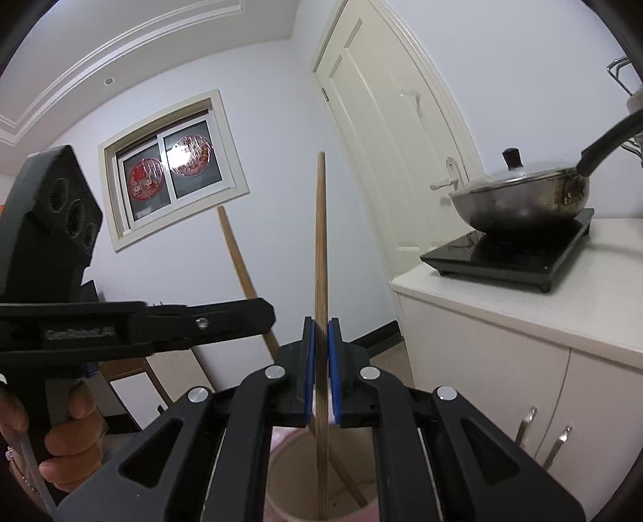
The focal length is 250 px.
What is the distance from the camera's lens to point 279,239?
1.516 m

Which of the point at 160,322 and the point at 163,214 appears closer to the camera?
the point at 160,322

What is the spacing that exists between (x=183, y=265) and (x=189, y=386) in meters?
0.736

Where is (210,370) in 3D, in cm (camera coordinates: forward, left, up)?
(145.1, 73.6, -73.3)

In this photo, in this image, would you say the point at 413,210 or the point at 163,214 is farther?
the point at 163,214

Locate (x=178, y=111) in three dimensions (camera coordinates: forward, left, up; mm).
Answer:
(1310, 999, 1066)

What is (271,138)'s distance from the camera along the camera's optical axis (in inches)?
57.62

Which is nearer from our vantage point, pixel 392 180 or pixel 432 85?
pixel 432 85

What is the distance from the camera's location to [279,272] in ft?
5.011

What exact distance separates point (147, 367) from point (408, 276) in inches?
40.94

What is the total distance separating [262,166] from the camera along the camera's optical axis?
146.6 centimetres

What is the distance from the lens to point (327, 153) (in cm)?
153.6

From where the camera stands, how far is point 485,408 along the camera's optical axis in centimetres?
28.7

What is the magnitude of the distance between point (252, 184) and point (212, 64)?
1111 millimetres

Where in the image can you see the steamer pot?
[637,102]

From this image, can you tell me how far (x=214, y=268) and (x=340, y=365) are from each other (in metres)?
1.505

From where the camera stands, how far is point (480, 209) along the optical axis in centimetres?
34.3

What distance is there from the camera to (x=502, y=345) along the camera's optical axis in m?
0.245
